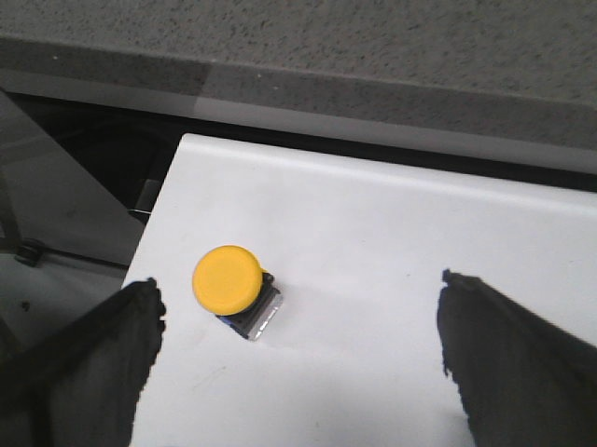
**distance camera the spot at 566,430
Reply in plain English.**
6.8 centimetres, roughly.

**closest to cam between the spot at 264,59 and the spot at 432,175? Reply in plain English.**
The spot at 264,59, by the look of it.

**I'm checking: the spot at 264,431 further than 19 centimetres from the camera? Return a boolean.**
True

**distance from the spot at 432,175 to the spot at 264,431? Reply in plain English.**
It's about 20.9 centimetres.

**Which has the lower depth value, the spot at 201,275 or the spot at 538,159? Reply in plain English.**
The spot at 201,275 is the nearer one.

